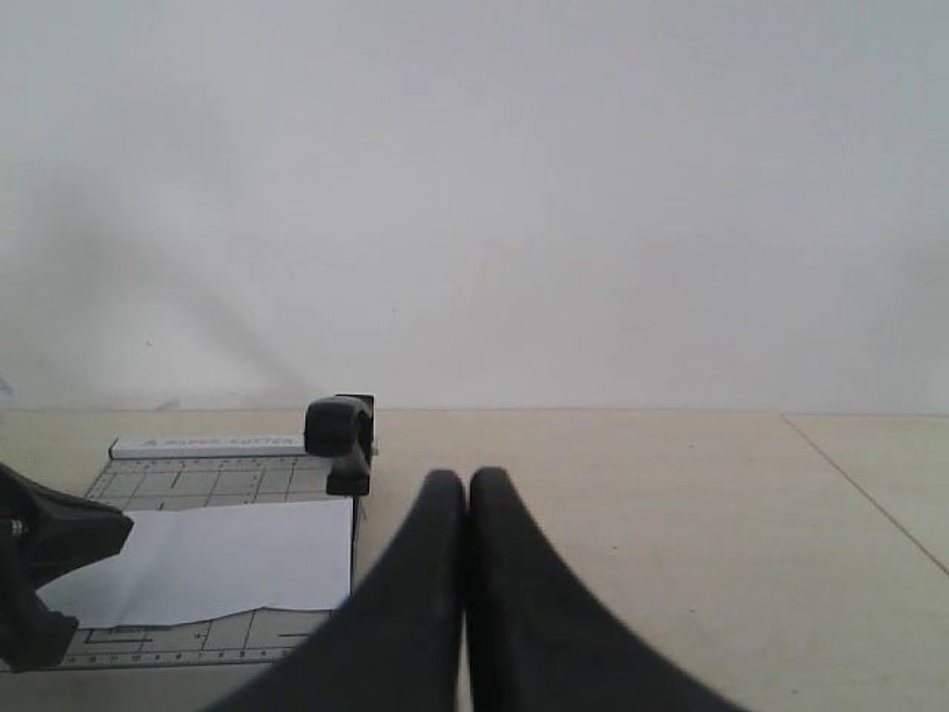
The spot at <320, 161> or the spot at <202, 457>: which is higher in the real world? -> the spot at <320, 161>
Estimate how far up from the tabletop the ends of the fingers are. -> 25.0 centimetres
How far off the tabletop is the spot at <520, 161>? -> 24.2 centimetres
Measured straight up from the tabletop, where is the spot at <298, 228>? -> 17.9 centimetres
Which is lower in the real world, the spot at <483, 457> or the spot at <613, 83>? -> the spot at <483, 457>
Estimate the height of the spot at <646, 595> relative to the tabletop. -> 0.0 centimetres
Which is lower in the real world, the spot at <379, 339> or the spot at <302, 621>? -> the spot at <302, 621>
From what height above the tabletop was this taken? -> 32.2 centimetres
